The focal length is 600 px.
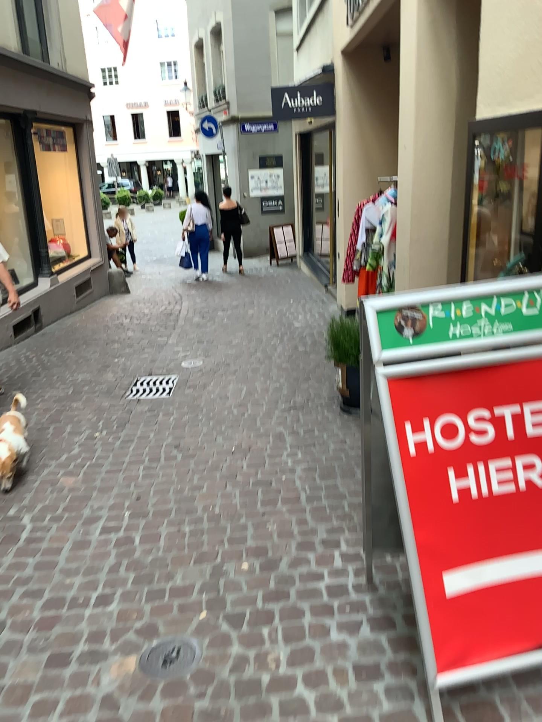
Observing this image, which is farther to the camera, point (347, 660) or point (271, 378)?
point (271, 378)

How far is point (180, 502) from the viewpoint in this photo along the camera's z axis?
3.00 meters

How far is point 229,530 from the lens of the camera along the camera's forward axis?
8.91 feet

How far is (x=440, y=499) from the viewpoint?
174cm

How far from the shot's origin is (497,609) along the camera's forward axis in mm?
1750

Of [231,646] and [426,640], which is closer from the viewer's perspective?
[426,640]

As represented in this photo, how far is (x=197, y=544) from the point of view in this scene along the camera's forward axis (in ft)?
8.62

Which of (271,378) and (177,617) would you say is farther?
(271,378)

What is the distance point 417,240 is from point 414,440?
223 cm

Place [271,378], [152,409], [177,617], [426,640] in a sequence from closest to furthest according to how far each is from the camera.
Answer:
[426,640], [177,617], [152,409], [271,378]

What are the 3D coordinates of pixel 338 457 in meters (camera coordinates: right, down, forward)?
(0.39, 0.59, 3.40)

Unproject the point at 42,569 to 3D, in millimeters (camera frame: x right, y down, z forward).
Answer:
(-959, 914, 2529)

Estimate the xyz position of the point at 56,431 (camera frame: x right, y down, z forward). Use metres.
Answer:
(-1.42, 0.52, 3.98)

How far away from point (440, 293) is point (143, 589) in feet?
5.24

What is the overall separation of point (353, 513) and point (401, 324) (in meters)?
1.34

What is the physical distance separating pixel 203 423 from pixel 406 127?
227 cm

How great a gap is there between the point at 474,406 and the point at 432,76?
2.45m

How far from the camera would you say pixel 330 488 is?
304 centimetres

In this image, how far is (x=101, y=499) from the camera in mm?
3090

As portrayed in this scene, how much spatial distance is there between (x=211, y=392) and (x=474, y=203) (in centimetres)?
261

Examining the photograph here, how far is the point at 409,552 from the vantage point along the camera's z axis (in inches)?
66.5

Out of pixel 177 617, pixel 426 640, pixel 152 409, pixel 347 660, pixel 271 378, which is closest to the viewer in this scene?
pixel 426 640

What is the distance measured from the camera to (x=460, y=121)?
8.87ft
